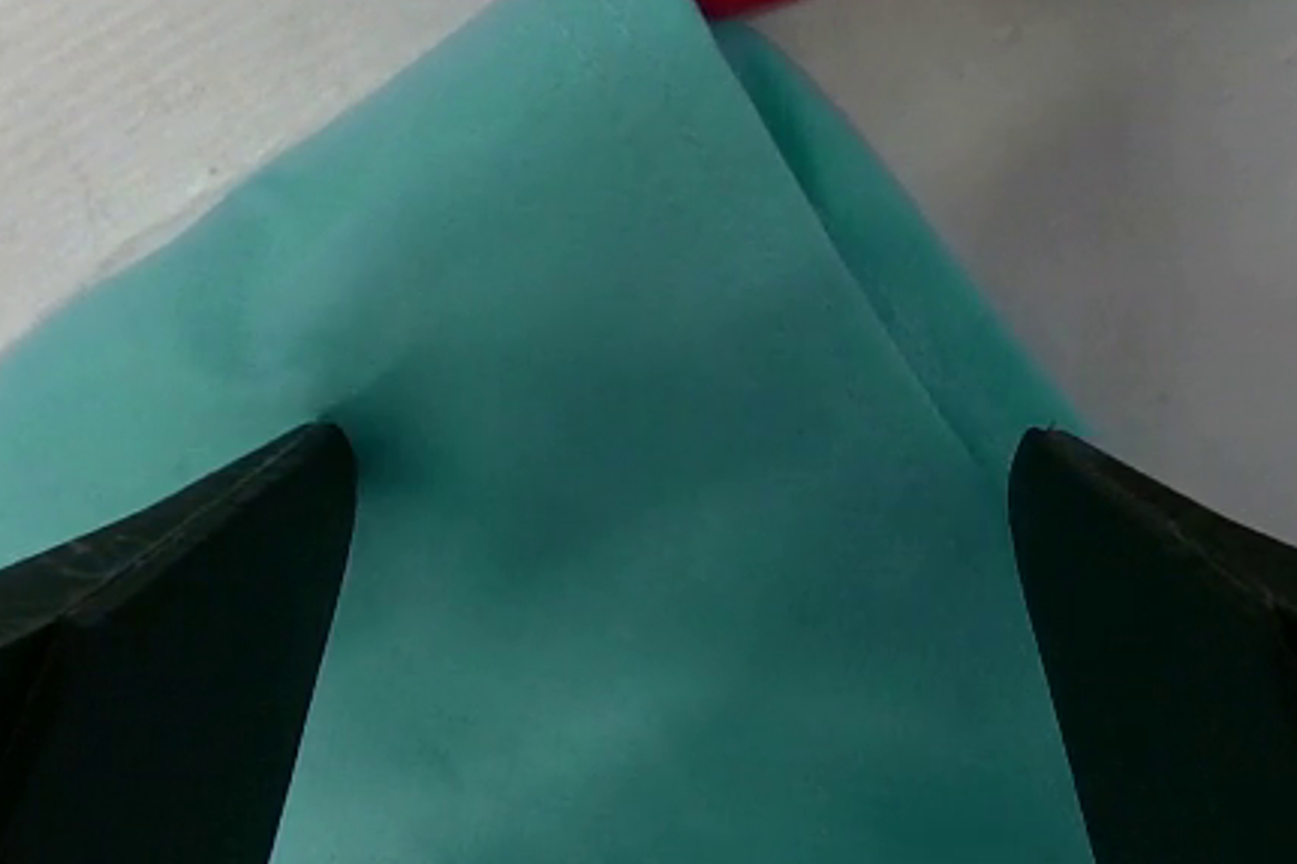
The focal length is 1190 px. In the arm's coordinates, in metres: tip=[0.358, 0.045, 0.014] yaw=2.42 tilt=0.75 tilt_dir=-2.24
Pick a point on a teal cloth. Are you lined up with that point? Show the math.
Teal cloth: at (678, 727)
Spot straight below the gripper: (660, 433)
Error right in the picture ≈ 0.002 m
Error up in the picture ≈ -0.041 m
Picture right, in the arm's axes = (cos(yaw), sin(yaw)) = (cos(2.42), sin(2.42)) = (-0.751, 0.661)
Picture up, in the arm's axes = (-sin(yaw), cos(yaw)) = (-0.661, -0.751)
Move = error right · picture right + error up · picture up = 0.002 · (-0.751, 0.661) + (-0.041) · (-0.661, -0.751) = (0.026, 0.032) m
Goal = tip + move = (0.358, 0.045) + (0.026, 0.032) = (0.384, 0.077) m
Length of the move = √(0.026² + 0.032²) = 0.041 m
Lined up (within 0.02 m)? 0.041 ≥ 0.02, so no
